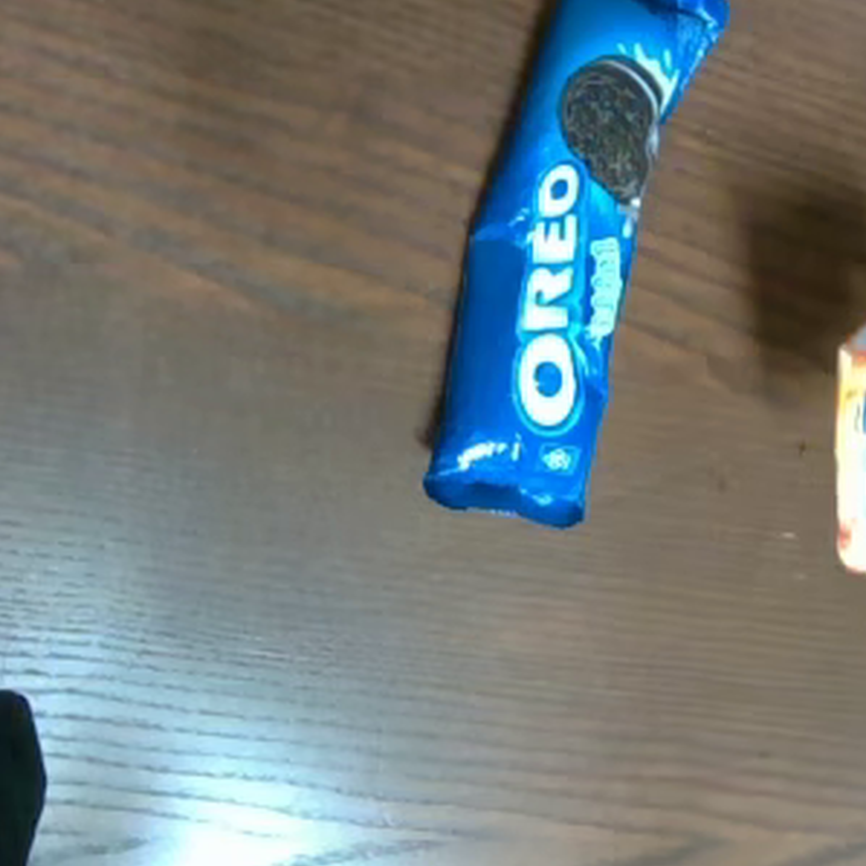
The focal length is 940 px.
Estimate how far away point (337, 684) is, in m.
0.331
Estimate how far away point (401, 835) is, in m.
0.343
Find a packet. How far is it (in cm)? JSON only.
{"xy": [574, 221], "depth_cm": 30.8}
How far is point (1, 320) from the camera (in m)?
0.291
